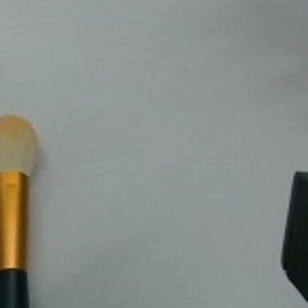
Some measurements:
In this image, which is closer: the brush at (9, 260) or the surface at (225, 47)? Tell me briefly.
That would be the brush at (9, 260).
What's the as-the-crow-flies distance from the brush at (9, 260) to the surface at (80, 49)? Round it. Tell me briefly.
Roughly 15 centimeters in a straight line.
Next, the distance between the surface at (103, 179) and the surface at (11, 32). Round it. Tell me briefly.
~12 centimeters
